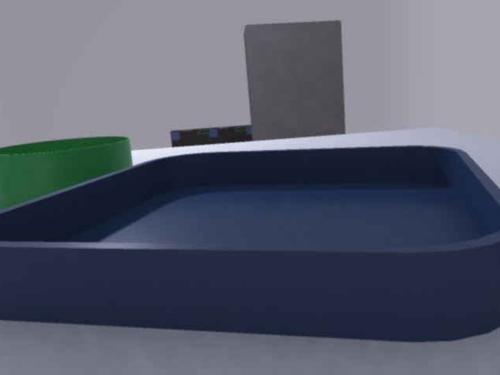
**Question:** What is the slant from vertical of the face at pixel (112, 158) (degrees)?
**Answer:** 1°.

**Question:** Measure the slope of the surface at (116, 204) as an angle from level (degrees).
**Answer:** 90°.

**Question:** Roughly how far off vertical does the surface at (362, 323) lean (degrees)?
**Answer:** 0°.

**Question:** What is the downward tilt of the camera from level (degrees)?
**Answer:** 12°.

